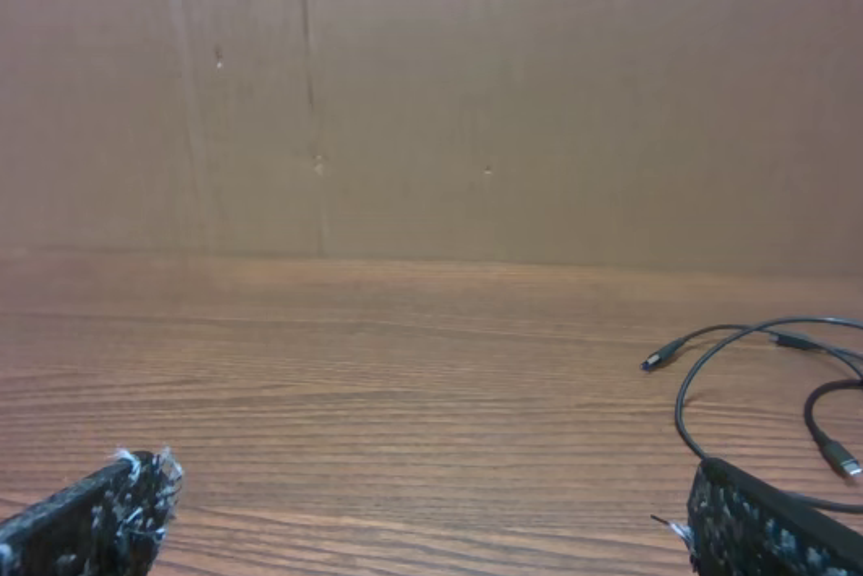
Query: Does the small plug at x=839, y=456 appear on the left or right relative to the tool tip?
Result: right
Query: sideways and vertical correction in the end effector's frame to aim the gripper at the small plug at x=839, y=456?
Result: 26.0 cm to the right and 16.7 cm down
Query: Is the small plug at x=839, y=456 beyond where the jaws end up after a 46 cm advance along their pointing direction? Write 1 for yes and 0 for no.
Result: 0
